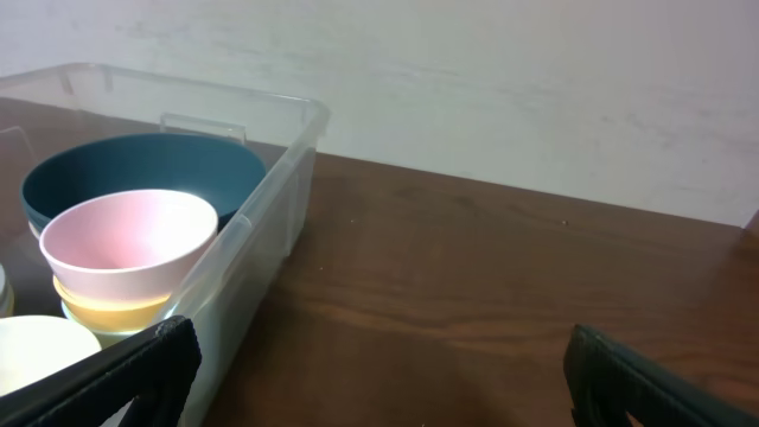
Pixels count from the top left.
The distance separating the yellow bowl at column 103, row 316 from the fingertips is 144 millimetres.
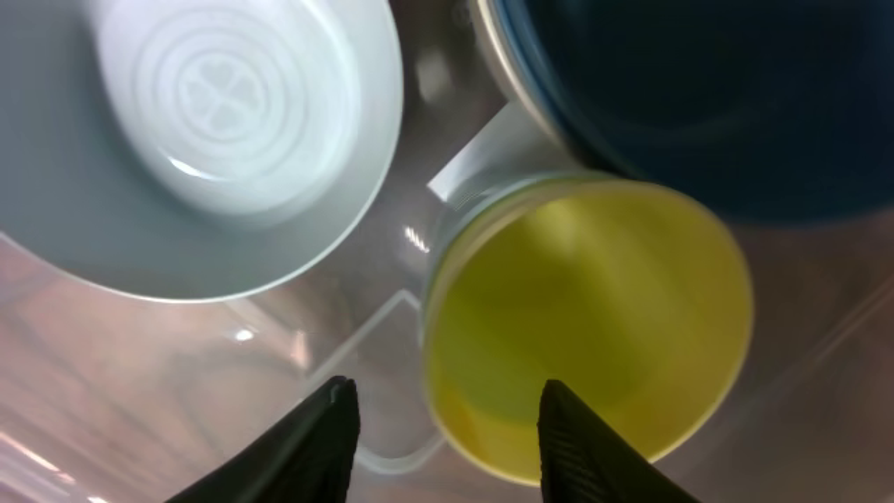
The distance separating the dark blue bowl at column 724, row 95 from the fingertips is 181 millimetres.
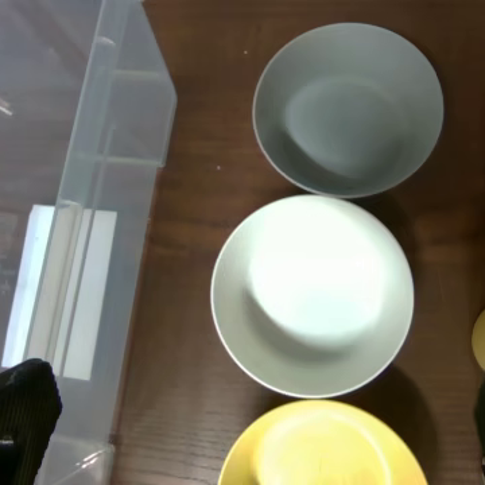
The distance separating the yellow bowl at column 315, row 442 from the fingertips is 215 millimetres.
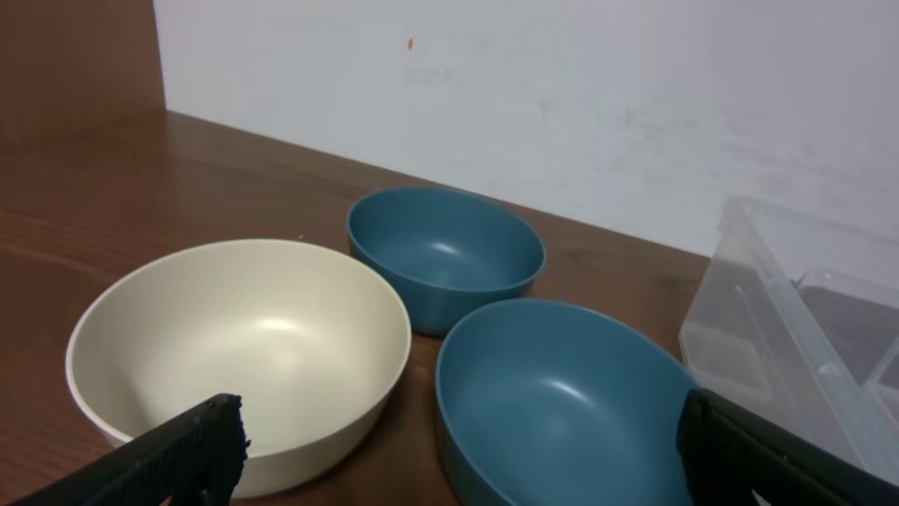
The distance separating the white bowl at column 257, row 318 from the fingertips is 265 millimetres.
